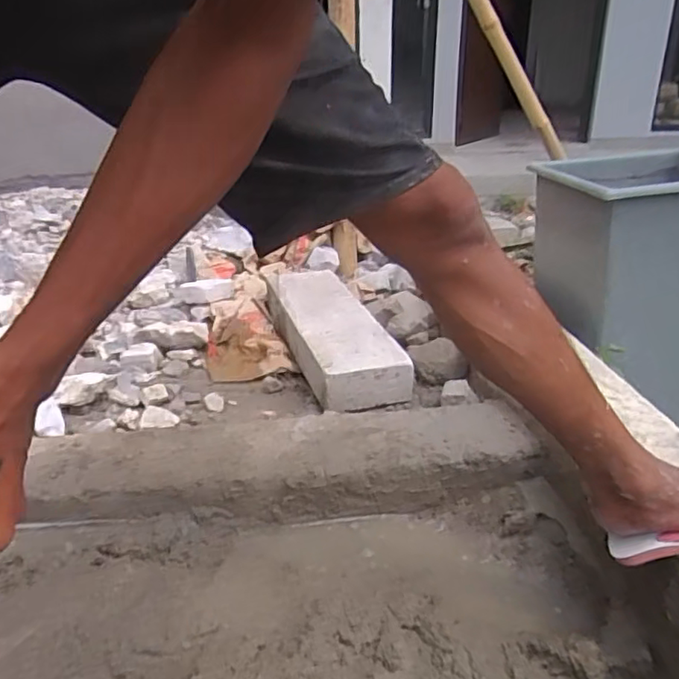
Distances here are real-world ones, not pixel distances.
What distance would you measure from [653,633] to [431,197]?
0.612 meters

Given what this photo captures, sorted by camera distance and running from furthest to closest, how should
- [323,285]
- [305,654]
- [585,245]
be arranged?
[323,285]
[585,245]
[305,654]

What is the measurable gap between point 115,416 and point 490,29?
62.99 inches

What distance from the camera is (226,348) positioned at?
1.552 m

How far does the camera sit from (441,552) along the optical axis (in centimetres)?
96.8

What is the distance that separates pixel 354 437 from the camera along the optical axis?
3.628 feet

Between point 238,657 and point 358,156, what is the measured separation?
0.541 m

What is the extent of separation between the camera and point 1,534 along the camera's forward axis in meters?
0.346

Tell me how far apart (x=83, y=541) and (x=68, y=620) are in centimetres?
23.2

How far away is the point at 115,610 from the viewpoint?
730mm

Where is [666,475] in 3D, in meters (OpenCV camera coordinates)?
(0.373, 0.155, 0.679)

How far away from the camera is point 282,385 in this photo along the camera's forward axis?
137.1cm

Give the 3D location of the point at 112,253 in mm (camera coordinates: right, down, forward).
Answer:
(-127, -48, 332)

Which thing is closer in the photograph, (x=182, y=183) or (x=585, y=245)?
(x=182, y=183)

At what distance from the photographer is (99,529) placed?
37.47 inches

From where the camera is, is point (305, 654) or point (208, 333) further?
point (208, 333)

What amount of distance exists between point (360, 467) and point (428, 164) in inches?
23.43

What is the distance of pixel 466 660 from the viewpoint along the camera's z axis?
2.447 ft

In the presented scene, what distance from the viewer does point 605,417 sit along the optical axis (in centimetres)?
68.8

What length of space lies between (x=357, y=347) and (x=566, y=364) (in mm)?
692

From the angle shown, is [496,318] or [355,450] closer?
[496,318]

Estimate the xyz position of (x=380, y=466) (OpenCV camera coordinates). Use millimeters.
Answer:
(70, 217, 1012)

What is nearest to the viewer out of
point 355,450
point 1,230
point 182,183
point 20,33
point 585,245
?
point 182,183
